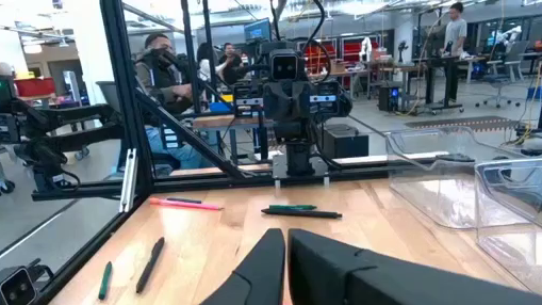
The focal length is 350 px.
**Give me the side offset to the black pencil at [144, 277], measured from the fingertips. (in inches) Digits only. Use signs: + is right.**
-6.1

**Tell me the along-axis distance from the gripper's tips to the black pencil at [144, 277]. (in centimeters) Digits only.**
29.3

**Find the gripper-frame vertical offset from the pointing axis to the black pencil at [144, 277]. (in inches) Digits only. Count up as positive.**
-8.4

